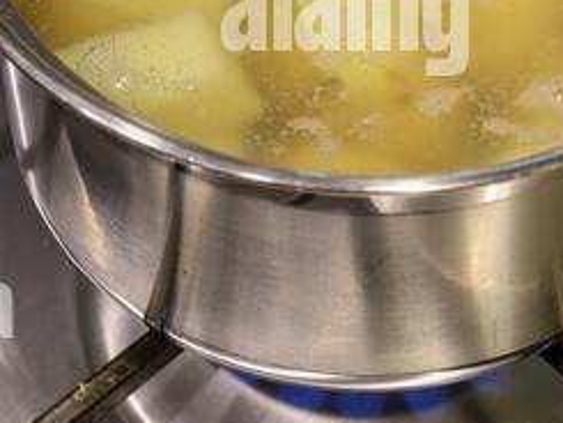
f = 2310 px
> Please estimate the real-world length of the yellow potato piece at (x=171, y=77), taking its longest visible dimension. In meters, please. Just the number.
0.054
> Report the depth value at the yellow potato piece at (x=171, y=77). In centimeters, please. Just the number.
60.2
